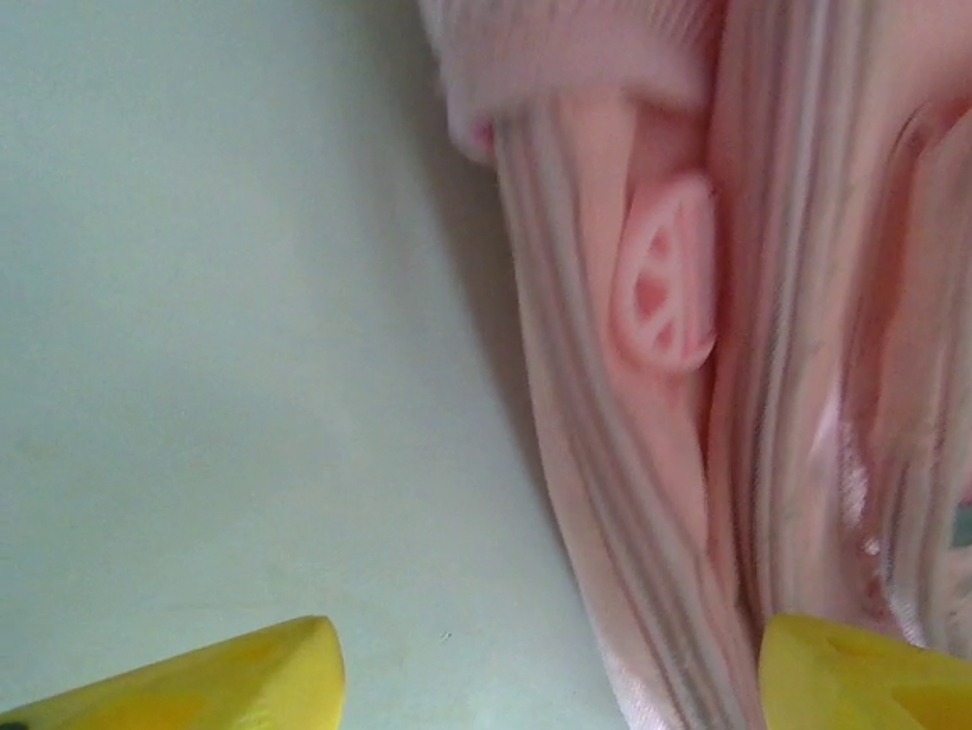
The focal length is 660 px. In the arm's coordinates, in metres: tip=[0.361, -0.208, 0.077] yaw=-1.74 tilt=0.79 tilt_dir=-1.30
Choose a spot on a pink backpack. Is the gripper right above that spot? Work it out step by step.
Pink backpack: pixel (792, 214)
Where the gripper would land: (371, 544)
Offset right in the picture ~ 0.058 m
Offset up in the picture ~ 0.063 m
Picture right, in the arm's axes = (cos(yaw), sin(yaw)) = (cos(-1.74), sin(-1.74)) = (-0.168, -0.986)
Picture up, in the arm's axes = (-sin(yaw), cos(yaw)) = (0.986, -0.168)
Move = offset right * picture right + offset up * picture up = 0.058 * (-0.168, -0.986) + 0.063 * (0.986, -0.168) = (0.052, -0.068) m
New position = tip + move = (0.361, -0.208) + (0.052, -0.068) = (0.413, -0.276) m
Length of the move = sqrt(0.052**2 + (-0.068)**2) = 0.086 m
Lined up (within 0.02 m)? 0.086 >= 0.02, so no
